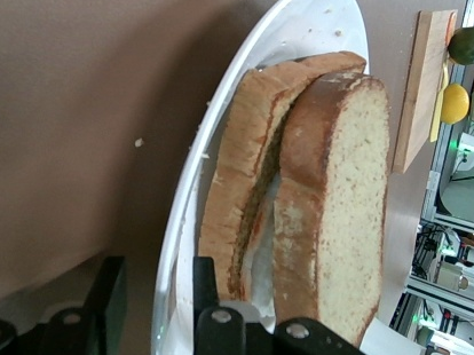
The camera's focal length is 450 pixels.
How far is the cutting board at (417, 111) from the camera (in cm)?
67.1
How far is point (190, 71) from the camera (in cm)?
18.4
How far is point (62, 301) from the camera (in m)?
0.149
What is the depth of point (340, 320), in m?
0.181
